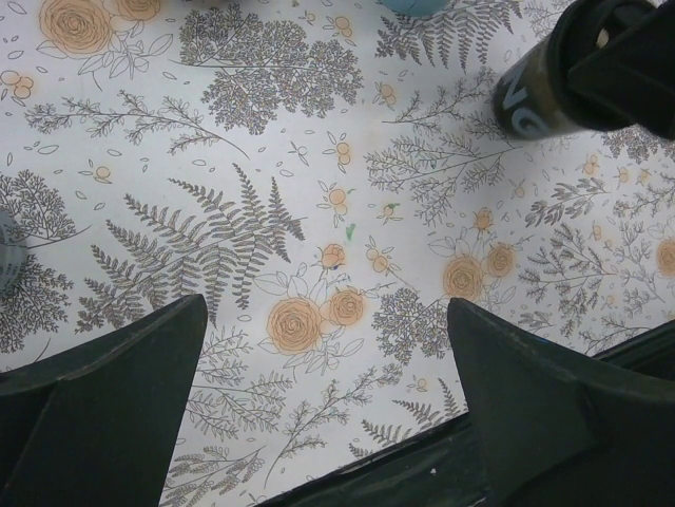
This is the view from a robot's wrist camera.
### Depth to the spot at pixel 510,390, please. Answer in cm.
10 cm

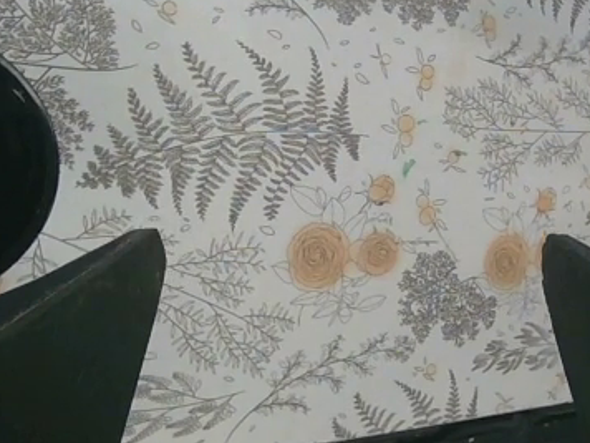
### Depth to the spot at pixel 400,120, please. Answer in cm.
40 cm

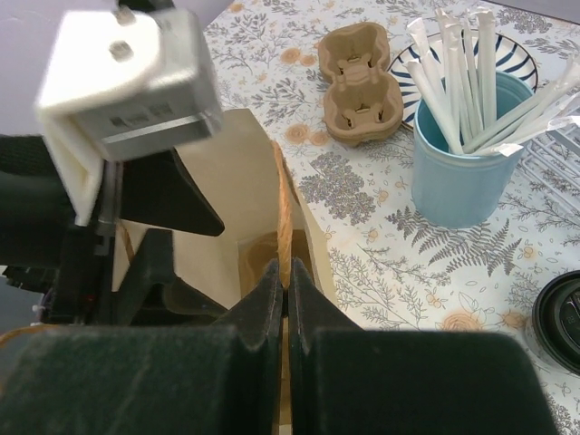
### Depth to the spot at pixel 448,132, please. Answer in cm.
36 cm

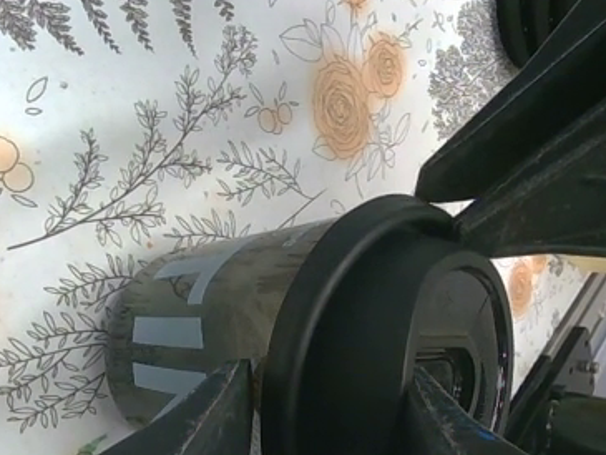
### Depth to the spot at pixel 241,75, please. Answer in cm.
25 cm

